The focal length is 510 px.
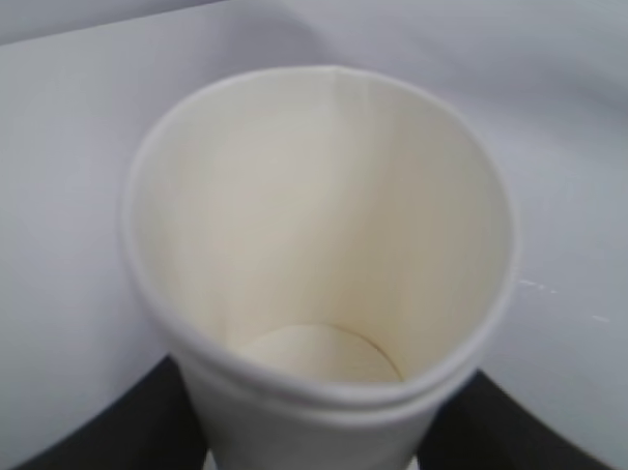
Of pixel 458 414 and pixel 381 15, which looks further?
pixel 381 15

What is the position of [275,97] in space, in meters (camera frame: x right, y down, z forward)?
(-0.008, -0.027, 0.098)

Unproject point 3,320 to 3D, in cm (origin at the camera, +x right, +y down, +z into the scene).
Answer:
(-11.5, 3.2, 19.2)

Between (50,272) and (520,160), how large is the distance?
0.241 metres

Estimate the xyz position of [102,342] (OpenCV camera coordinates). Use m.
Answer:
(-0.077, 0.039, 0.188)

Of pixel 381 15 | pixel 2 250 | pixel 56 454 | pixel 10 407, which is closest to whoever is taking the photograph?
pixel 56 454

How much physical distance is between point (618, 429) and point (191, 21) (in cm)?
34.2

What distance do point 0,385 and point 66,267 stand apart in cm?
5.2

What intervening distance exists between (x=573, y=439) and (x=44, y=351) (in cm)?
18.6

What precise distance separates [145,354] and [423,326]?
11.0 centimetres

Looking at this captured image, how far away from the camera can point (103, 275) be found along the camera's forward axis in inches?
8.20

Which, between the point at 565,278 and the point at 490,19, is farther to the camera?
the point at 490,19

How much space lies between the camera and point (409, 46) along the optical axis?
1.173 feet

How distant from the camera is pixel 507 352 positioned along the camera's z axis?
197mm

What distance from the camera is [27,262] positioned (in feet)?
0.690

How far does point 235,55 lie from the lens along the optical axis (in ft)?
1.089

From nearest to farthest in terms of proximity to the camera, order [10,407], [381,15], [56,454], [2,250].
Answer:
[56,454]
[10,407]
[2,250]
[381,15]

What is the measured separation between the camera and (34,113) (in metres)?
0.278

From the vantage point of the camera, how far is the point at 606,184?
27.4 cm

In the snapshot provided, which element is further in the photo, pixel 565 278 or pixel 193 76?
pixel 193 76

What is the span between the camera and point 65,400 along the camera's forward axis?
0.173 meters

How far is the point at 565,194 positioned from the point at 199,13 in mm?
275

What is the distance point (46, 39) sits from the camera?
0.329m
